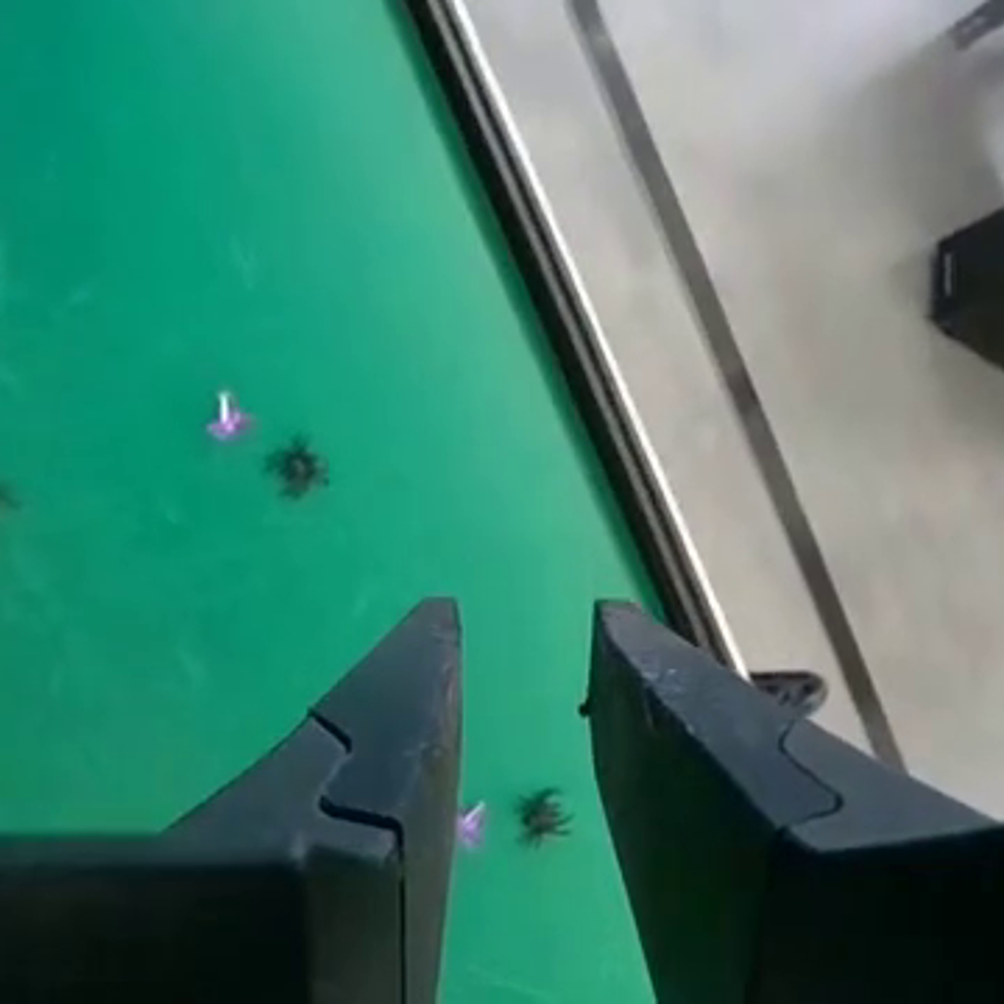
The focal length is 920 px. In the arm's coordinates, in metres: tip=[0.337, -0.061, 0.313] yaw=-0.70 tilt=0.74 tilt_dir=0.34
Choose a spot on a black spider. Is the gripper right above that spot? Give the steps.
Black spider: at (299, 464)
Where the gripper would land: (168, 713)
Error right in the picture ≈ 0.052 m
Error up in the picture ≈ 0.120 m
Picture right, in the arm's axes = (cos(yaw), sin(yaw)) = (cos(-0.70), sin(-0.70)) = (0.765, -0.644)
Picture up, in the arm's axes = (-sin(yaw), cos(yaw)) = (0.644, 0.765)
Move = error right × picture right + error up × picture up = 0.052 × (0.765, -0.644) + 0.120 × (0.644, 0.765) = (0.117, 0.058) m
Goal = tip + move = (0.337, -0.061) + (0.117, 0.058) = (0.454, -0.003) m
Distance to move = √(0.117² + 0.058²) = 0.131 m
Lined up (within 0.02 m)? 0.131 ≥ 0.02, so no
